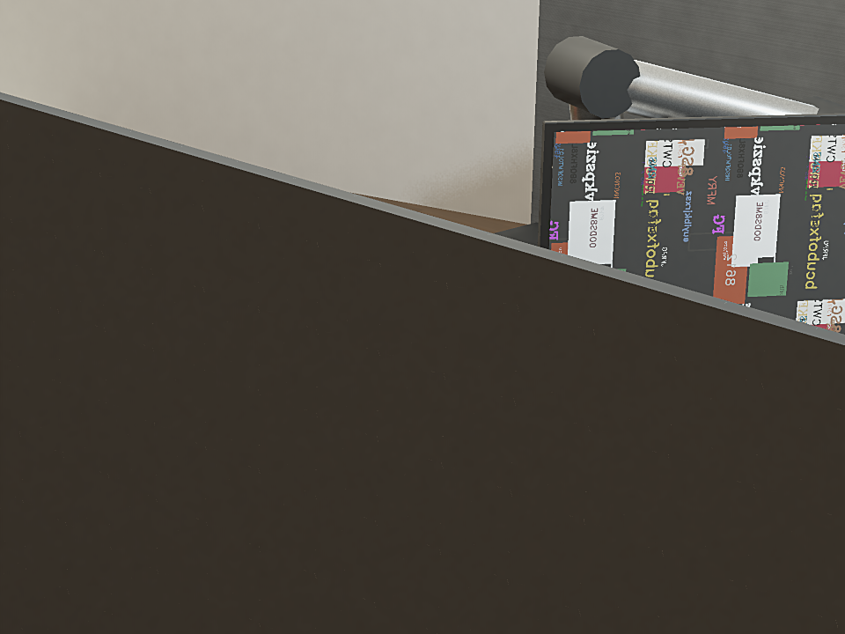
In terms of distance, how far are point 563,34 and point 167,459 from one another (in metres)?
1.272

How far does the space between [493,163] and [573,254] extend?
14.285 feet

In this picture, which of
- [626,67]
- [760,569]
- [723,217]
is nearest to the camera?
[760,569]

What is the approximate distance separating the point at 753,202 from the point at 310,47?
466.8cm

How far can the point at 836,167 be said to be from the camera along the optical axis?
76.84 inches

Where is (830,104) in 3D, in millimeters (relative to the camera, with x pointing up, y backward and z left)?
(237, -2272, -455)

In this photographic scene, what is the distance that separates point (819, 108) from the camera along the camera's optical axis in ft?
7.439

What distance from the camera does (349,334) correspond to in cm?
177.9

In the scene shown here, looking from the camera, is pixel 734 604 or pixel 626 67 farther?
pixel 626 67

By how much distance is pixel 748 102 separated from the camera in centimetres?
224.8

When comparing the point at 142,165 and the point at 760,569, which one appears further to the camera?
the point at 142,165

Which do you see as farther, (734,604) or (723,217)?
(723,217)

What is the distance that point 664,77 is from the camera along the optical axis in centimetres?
224.1

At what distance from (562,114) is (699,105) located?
2.812ft

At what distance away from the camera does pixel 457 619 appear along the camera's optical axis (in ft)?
5.755

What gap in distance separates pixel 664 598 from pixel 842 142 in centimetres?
57.4

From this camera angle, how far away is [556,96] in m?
2.283

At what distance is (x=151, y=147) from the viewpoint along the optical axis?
1.928 meters

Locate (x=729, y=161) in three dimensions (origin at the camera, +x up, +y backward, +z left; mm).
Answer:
(147, -1926, -290)

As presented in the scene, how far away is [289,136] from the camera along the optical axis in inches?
261.26

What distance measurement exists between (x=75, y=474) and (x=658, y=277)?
2.146ft

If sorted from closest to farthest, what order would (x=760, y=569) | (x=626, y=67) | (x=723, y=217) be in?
1. (x=760, y=569)
2. (x=723, y=217)
3. (x=626, y=67)

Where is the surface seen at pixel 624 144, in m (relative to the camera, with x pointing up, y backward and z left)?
(0.160, -1.898, -0.188)
